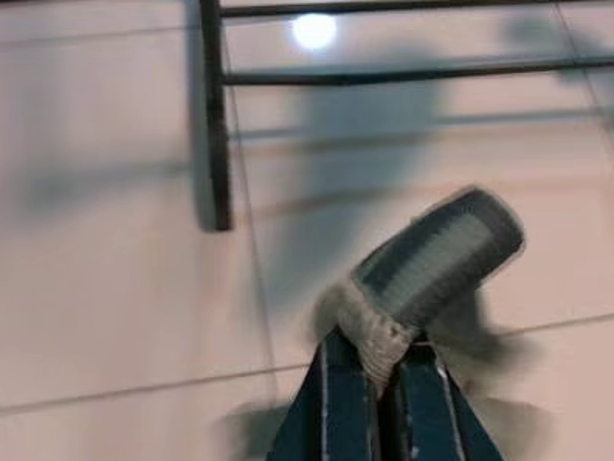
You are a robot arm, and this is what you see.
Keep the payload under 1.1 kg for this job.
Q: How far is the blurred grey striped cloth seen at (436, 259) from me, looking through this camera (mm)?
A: 92 millimetres or so.
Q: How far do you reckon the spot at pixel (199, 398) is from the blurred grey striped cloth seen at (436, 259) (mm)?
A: approx 655 millimetres
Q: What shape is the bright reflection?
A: The bright reflection is a roughly round spot.
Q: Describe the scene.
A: A dark gripper holds a soft-looking grey and beige item above a pale tiled floor. Part of a dark frame with horizontal bars is at the top, and there are soft shadows and a bright reflection on the tiles.
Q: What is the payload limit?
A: The payload must stay under 1.1 kg.
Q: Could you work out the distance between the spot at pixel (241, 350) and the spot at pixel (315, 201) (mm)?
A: About 211 millimetres apart.
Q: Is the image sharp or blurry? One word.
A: Blurry
